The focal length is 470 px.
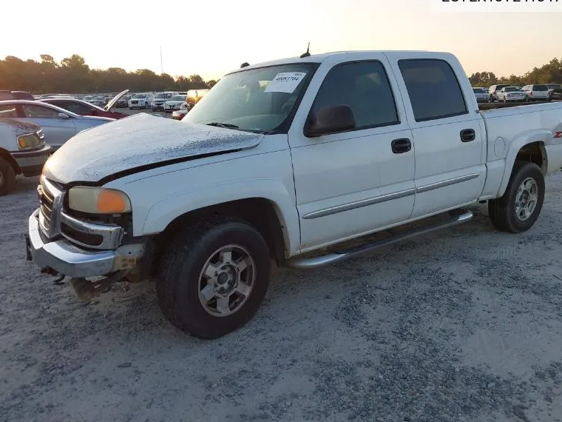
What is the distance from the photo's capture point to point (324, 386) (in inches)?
105

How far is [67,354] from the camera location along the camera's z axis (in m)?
3.05

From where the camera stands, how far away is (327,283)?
4058 millimetres

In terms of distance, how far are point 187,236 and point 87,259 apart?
0.59m

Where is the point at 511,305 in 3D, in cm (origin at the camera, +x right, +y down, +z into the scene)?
(174, 71, 351)

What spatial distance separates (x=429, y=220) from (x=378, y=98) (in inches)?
80.0

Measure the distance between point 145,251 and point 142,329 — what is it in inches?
31.1

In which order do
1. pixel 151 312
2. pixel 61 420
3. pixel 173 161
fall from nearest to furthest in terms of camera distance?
1. pixel 61 420
2. pixel 173 161
3. pixel 151 312

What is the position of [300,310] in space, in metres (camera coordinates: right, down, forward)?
(0.15, 0.76, 3.59)

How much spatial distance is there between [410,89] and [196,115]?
187 centimetres

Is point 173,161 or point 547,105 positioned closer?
point 173,161

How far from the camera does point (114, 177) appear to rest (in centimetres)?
278

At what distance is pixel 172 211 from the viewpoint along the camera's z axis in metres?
2.81

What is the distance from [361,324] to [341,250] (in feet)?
2.16

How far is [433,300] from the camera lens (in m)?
3.64

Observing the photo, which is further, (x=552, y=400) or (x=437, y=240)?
(x=437, y=240)

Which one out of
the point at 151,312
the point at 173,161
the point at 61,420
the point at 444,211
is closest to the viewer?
the point at 61,420

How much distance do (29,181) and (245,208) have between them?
7267mm

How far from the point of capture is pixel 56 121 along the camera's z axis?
10.2 meters

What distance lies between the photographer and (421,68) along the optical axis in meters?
4.21

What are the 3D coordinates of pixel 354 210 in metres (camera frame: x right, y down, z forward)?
(0.57, 0.00, 3.65)

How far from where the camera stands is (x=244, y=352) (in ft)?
9.97
